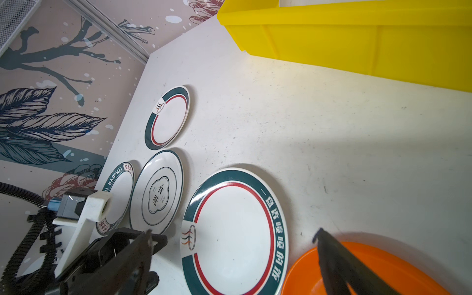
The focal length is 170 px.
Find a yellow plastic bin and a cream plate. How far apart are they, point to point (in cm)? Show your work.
Yellow plastic bin: pixel (404, 40), depth ≈ 15.3 cm
Cream plate: pixel (169, 113), depth ≈ 46.8 cm
Offset across the image ≈ 34.1 cm
Depth offset = 46.8 - 15.3 = 31.5 cm
Total distance = √(offset across the image² + depth offset²) = √(34.1² + 31.5²) = 46.4 cm
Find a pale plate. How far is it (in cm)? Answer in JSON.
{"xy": [235, 237], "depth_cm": 24.6}
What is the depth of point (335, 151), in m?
0.211
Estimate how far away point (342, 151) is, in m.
0.207
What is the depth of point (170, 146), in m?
0.419
